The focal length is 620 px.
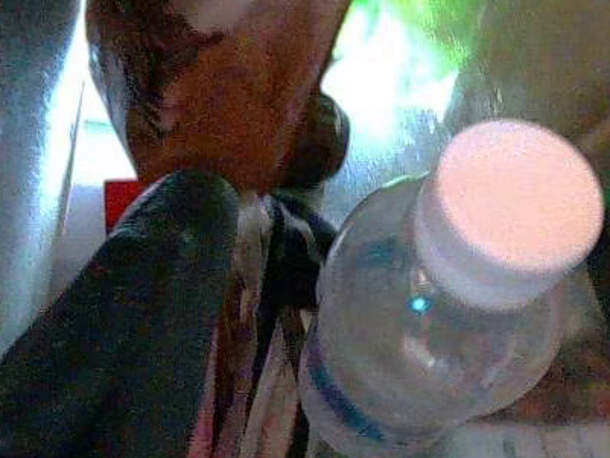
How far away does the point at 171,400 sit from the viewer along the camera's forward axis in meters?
0.07

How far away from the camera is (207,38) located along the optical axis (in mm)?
290

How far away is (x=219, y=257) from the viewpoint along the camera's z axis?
0.294ft

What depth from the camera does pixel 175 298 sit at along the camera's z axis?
76mm

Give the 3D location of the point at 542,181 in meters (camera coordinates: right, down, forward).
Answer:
(0.034, -0.007, 0.085)

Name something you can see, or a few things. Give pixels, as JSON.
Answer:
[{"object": "clear water bottle", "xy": [413, 337]}]

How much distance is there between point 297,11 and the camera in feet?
0.96

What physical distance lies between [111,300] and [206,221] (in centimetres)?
2.1

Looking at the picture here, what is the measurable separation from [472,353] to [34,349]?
0.223 feet

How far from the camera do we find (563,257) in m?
0.08

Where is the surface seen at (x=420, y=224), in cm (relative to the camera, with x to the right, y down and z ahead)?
(1.8, -0.1, 9.3)

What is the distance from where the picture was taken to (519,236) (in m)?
0.08

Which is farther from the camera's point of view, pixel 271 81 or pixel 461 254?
pixel 271 81

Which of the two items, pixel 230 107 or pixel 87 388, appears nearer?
pixel 87 388

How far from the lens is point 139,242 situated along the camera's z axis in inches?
3.16

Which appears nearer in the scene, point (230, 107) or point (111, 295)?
point (111, 295)
